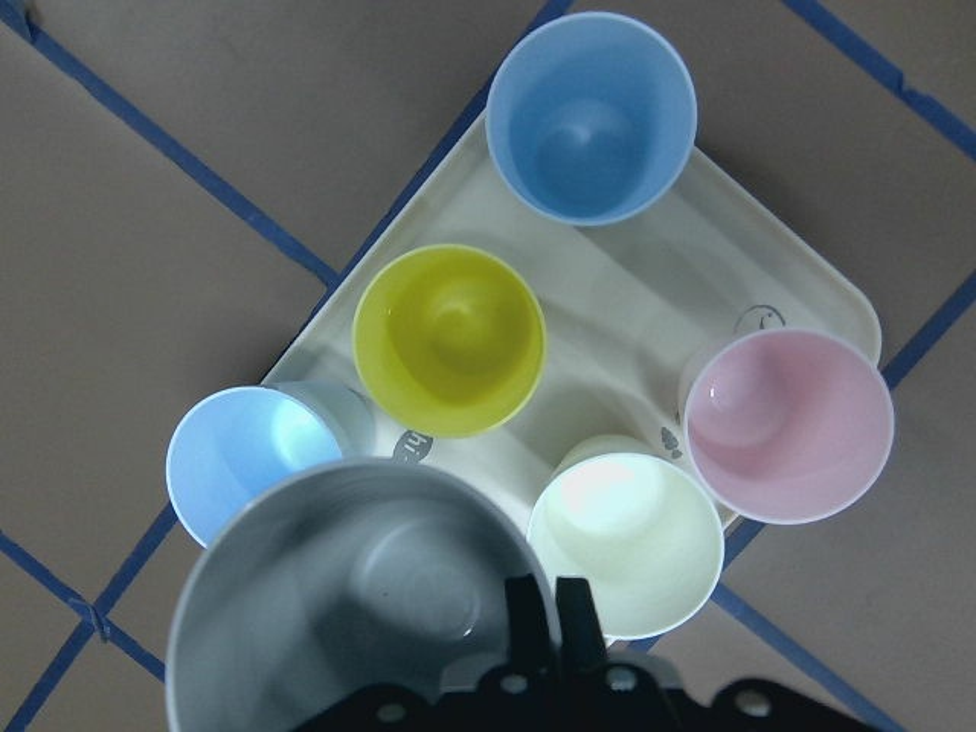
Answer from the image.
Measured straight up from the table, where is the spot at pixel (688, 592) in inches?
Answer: 3.0 inches.
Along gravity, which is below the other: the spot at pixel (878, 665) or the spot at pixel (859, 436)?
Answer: The spot at pixel (878, 665).
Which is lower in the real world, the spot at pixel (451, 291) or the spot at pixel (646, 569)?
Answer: The spot at pixel (451, 291).
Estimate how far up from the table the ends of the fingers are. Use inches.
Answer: 7.9 inches.
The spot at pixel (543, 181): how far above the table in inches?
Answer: 0.9 inches.
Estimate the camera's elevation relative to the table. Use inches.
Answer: 13.9 inches.
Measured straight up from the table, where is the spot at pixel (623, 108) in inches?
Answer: 1.4 inches.
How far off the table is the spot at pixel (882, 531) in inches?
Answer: 0.0 inches.
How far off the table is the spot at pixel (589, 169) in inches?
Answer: 0.9 inches.
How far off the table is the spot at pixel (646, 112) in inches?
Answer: 1.9 inches.
